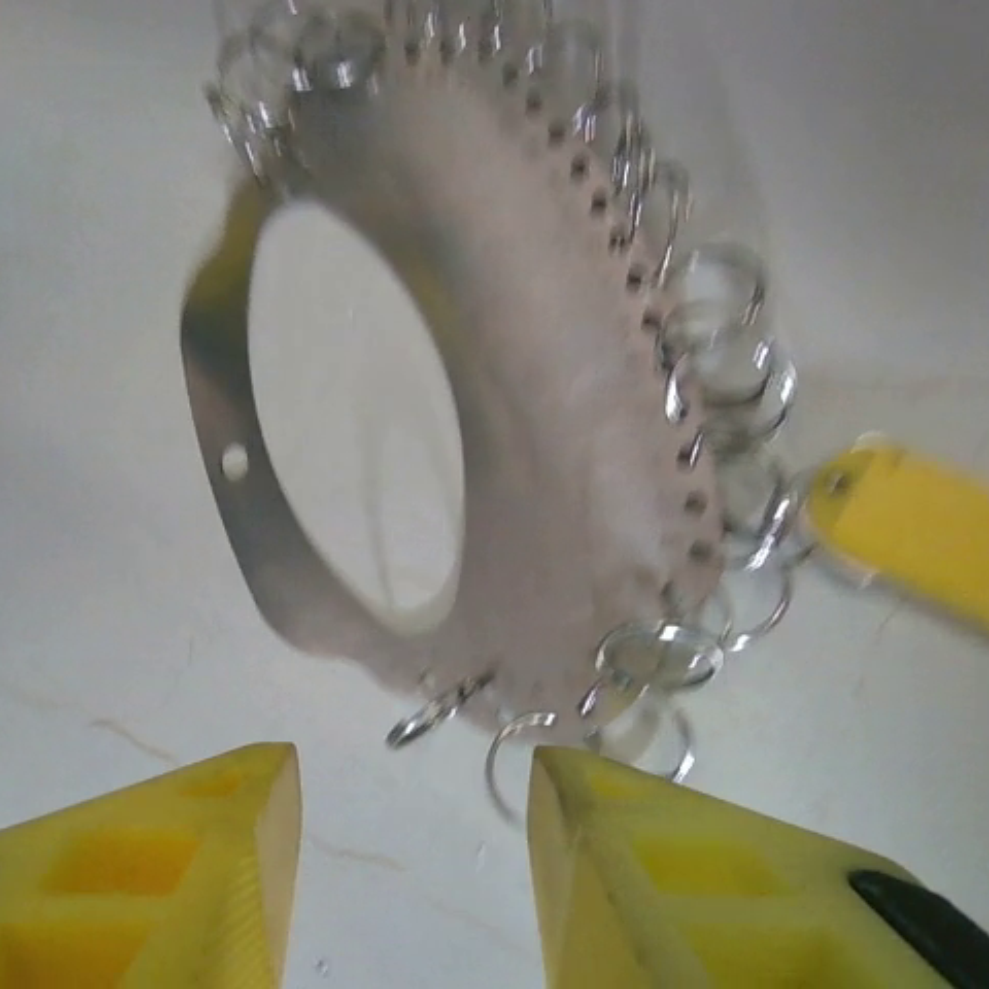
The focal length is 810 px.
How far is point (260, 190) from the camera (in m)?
0.212
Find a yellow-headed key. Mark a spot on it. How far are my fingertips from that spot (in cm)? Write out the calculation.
Where the fingertips would meet: pixel (417, 783), depth ≈ 9.4 cm
Yellow-headed key: pixel (957, 540), depth ≈ 14.1 cm
Forward = object depth − fingertip depth = 14.1 − 9.4 = 4.7 cm
Right of the fingertips ≈ 9.5 cm
Down from the fingertips ≈ -2.5 cm
Straight-line distance = √(forward² + right² + down²) = √(4.7² + 9.5² + (-2.5)²) = 10.9 cm
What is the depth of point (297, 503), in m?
0.200
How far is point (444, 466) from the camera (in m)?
0.185
